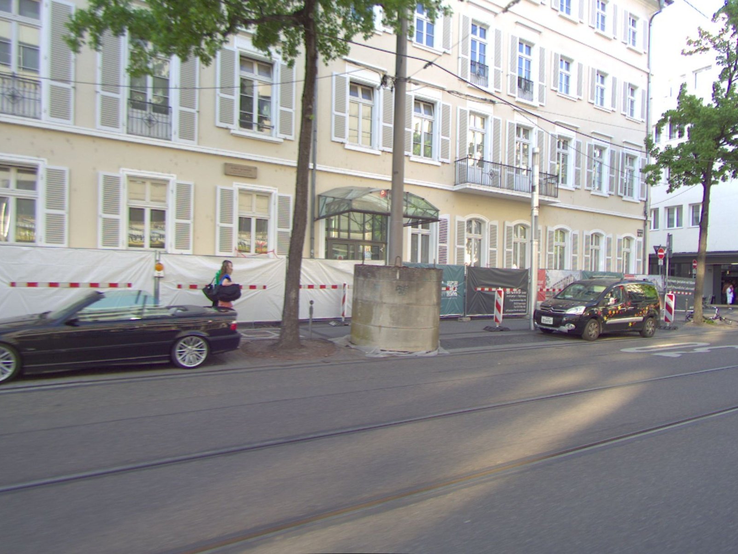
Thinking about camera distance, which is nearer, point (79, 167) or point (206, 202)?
point (79, 167)

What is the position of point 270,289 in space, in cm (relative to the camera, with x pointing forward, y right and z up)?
(1301, -282, -35)

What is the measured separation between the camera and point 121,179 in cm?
1180

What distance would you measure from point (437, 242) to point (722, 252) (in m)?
26.2

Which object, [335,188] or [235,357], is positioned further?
[335,188]

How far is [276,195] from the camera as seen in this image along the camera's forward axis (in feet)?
45.7

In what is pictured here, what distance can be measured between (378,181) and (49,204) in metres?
9.61

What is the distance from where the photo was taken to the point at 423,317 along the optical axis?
10380mm

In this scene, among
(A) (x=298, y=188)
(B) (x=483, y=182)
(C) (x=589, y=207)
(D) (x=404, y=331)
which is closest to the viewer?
(A) (x=298, y=188)

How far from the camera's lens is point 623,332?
1451 cm

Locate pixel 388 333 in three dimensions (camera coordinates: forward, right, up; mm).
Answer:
(10183, 422, -1222)

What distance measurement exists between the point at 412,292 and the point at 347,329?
1949 mm

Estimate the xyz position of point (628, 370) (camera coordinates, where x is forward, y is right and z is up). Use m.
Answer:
(7.90, 4.47, -1.56)

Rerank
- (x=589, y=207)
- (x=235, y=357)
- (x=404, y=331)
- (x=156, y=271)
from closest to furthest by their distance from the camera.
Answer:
(x=235, y=357) → (x=404, y=331) → (x=156, y=271) → (x=589, y=207)

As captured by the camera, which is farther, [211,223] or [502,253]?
[502,253]

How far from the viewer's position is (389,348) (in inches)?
390

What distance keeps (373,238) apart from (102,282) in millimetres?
8532

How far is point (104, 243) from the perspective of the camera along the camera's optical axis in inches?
454

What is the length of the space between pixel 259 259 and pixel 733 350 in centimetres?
1176

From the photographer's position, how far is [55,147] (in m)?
11.0

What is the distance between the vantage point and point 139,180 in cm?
1216

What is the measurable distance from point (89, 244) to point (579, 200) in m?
20.2

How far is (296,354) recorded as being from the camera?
9.07 m
